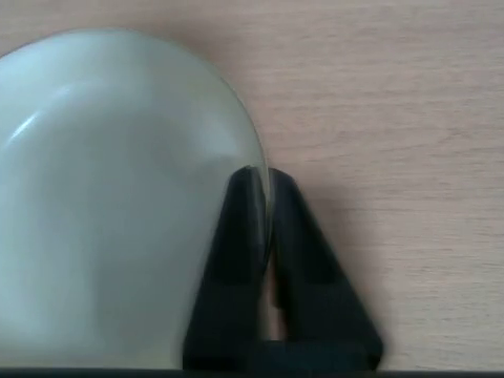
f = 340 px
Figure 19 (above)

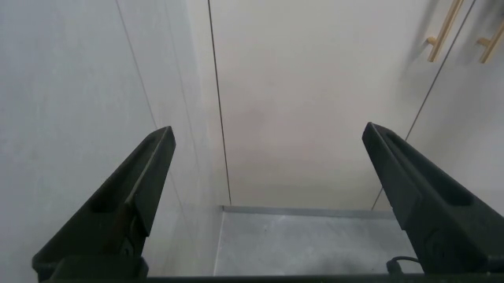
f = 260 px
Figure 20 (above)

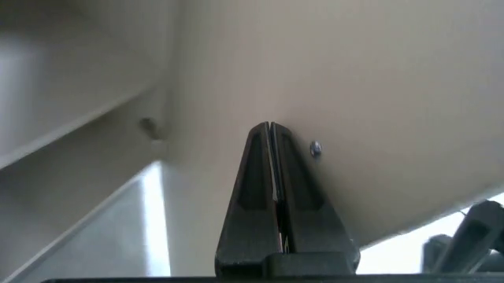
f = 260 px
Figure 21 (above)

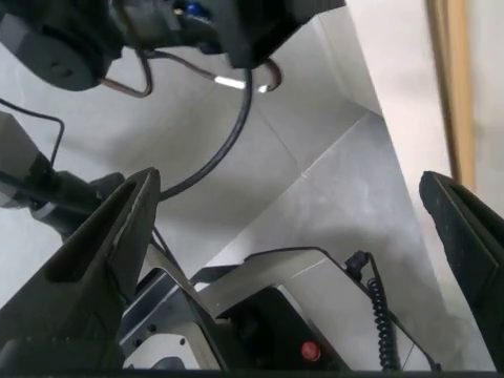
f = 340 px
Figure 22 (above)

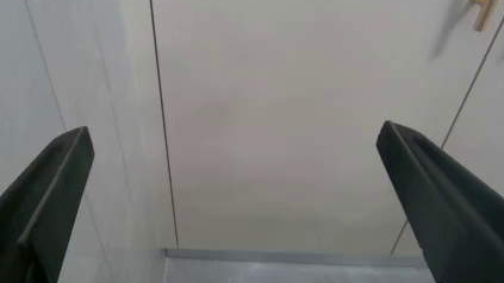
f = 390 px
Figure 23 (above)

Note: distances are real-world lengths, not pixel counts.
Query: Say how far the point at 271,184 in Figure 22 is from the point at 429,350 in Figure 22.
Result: 54.3 cm
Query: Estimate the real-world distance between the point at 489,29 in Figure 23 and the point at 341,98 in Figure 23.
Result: 17.6 cm
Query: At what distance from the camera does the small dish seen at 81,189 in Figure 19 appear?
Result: 15.5 cm
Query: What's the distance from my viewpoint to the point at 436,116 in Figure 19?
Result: 16.7 cm
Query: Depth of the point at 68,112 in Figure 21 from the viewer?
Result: 37.7 cm
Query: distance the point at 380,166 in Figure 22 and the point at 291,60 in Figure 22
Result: 34.7 cm
